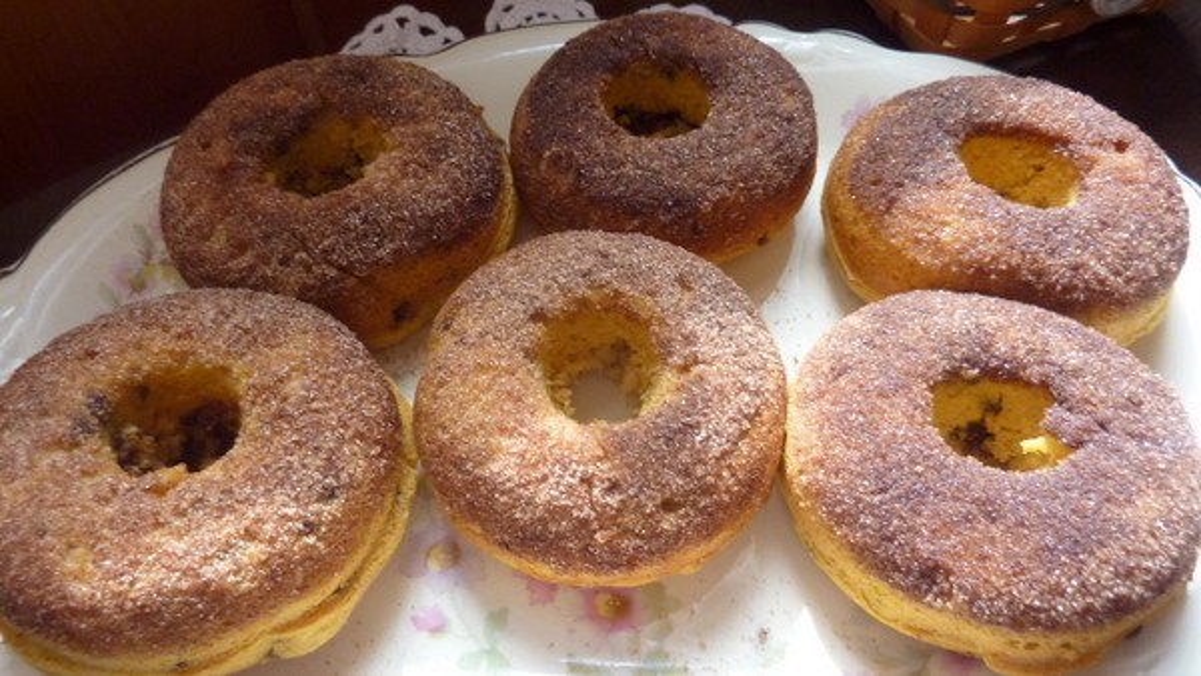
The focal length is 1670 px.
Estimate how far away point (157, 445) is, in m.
0.373
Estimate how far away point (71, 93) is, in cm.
46.2
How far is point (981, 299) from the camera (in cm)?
37.7
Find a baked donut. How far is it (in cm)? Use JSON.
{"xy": [611, 459], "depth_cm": 35.2}
